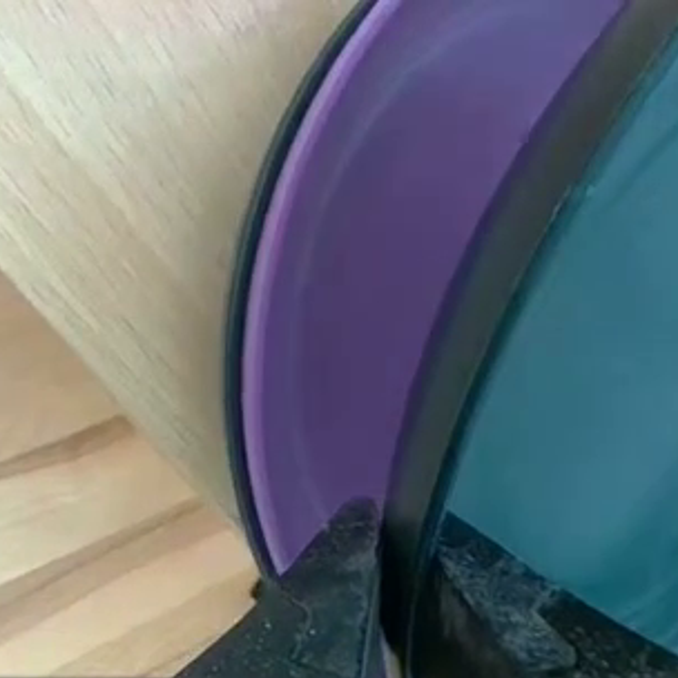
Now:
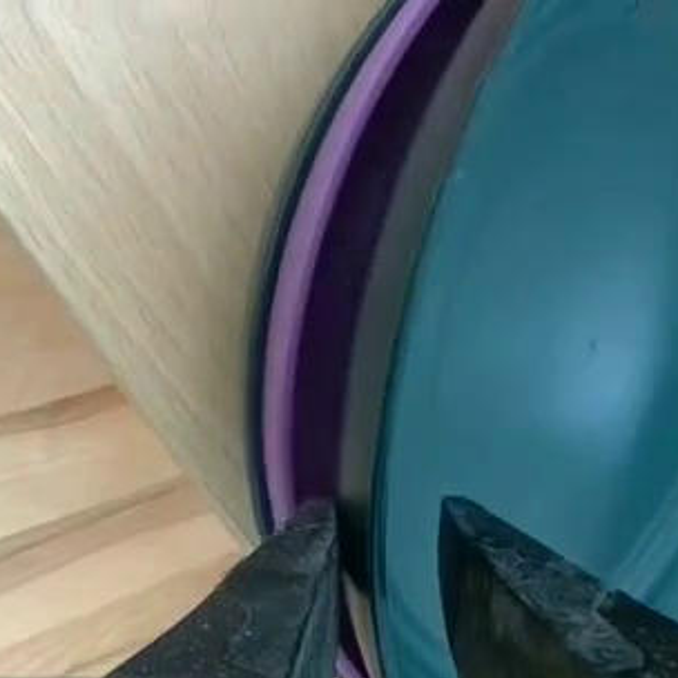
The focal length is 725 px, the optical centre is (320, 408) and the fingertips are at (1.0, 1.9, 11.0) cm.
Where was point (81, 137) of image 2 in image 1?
[71, 196]
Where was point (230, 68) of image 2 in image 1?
[202, 113]
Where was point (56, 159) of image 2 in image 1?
[51, 219]
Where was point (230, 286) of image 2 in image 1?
[217, 313]
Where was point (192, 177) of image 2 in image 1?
[176, 218]
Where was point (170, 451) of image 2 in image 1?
[181, 474]
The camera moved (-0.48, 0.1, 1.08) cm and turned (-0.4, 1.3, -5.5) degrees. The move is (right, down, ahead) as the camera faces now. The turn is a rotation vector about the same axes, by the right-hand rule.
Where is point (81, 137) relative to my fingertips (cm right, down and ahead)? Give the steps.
Match in image 1: (71, 196)
Lens distortion: small
With the camera's turn undone = (71, 196) rotated by (0.4, -1.3, 5.5) degrees = (74, 165)
Disparity in y = 165 - 137 = 28 px
Pixels from centre = 165 - 408 = -243 px
Depth = (focal length * move down - pixels from centre * move ahead) / disparity = (725 * 0.1 - (-243) * 1.08) / 28 = (72.5 - (-262.44)) / 28 = 334.94 / 28 = 12.0 cm
Right of the camera = (x - centre x) * depth / focal length = (81 - 320) * 12.0 / 725 = -4.0 cm
Down from the camera = (y - centre y) * depth / focal length = (137 - 408) * 12.0 / 725 = -4.5 cm
From the fingertips = (right, down, depth) - fingertips = (-4.0, -4.5, 12.0) - (1.0, 1.9, 11.0) = (-5.0, -6.4, 1.0) cm
Is that point where the fingertips would close? no
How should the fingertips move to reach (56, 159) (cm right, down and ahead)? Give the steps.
Match in image 1: (51, 219)
Lens distortion: small
With the camera's turn undone = (51, 219) rotated by (0.4, -1.3, 5.5) degrees = (51, 186)
Disparity in y = 186 - 159 = 27 px
Pixels from centre = 186 - 408 = -222 px
Depth = (focal length * move down - pixels from centre * move ahead) / disparity = (725 * 0.1 - (-222) * 1.08) / 27 = (72.5 - (-239.76)) / 27 = 312.26 / 27 = 11.6 cm
Right of the camera = (x - centre x) * depth / focal length = (56 - 320) * 11.6 / 725 = -4.2 cm
Down from the camera = (y - centre y) * depth / focal length = (159 - 408) * 11.6 / 725 = -4.0 cm
From the fingertips = (right, down, depth) - fingertips = (-4.2, -4.0, 11.6) - (1.0, 1.9, 11.0) = (-5.2, -5.9, 0.6) cm
Is that point where the fingertips would close? no
